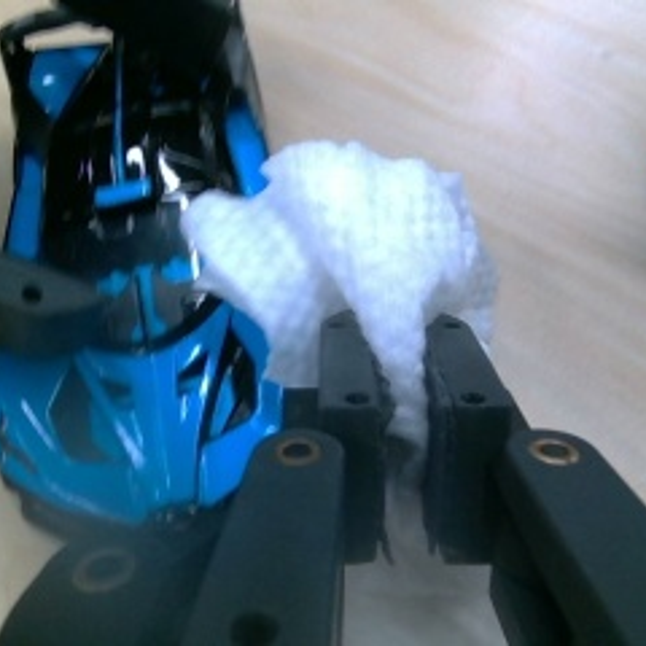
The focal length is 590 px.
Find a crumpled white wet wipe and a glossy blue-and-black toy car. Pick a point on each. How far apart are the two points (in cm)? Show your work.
Crumpled white wet wipe: pixel (362, 248), depth ≈ 8.7 cm
Glossy blue-and-black toy car: pixel (125, 289), depth ≈ 11.5 cm
Offset in the image plane ≈ 4.6 cm
Depth offset = 11.5 − 8.7 = 2.8 cm
Straight-line distance = √(offset in the image plane² + depth offset²) = √(4.6² + 2.8²) = 5.4 cm
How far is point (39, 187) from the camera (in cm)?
13.3
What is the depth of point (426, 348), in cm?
8.4
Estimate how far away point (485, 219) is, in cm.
15.3
